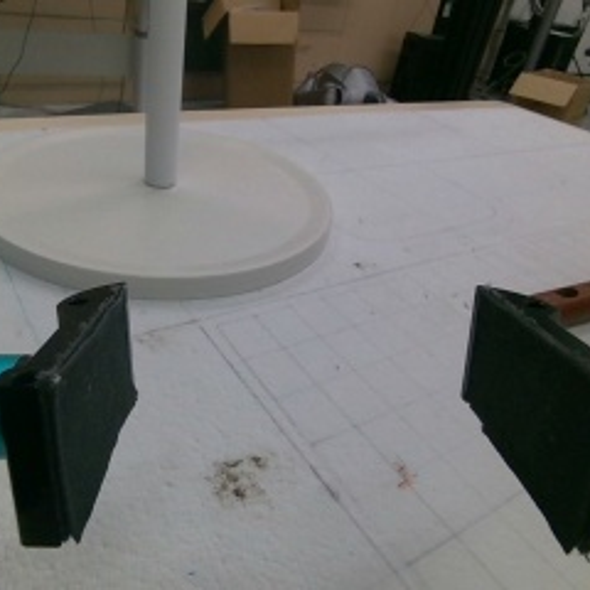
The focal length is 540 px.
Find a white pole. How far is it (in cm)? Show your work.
Location: (158, 50)
Edge pixels: (142, 92), (181, 95)
Apparent size = sqrt((181 - 142)^2 + (95 - 92)^2) = 39 px
Real size: about 2.2 cm
Distance = focal length * real size / apparent size = 540 * 2.2 / 39 = 30.5 cm
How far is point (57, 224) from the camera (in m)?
0.269
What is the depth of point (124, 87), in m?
2.316
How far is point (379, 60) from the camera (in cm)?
314.9
